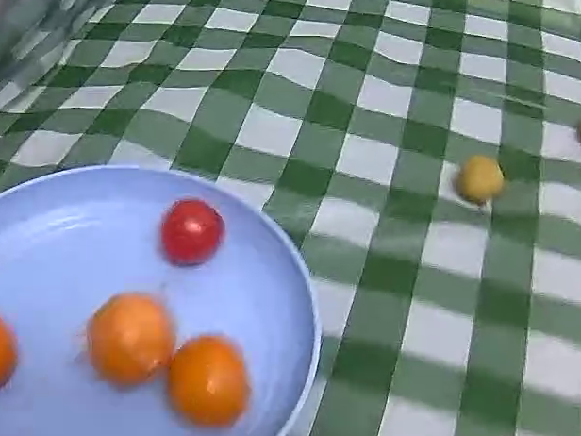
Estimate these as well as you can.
- So if the small orange at (207, 383) were to go to where the red tomato at (190, 226) is, what's that move in the camera's left/right, up/down and forward/back?
(A) left 0.007 metres, then down 0.070 metres, then forward 0.051 metres
(B) left 0.007 metres, then up 0.070 metres, then forward 0.051 metres
- B
- Is the red tomato at (190, 226) narrow enough to grasp if the fingers open to 0.013 metres?
(A) Yes
(B) No
- B
- Would a finger opening of 0.02 metres be wide enough for the small orange at (207, 383)?
(A) Yes
(B) No
- B
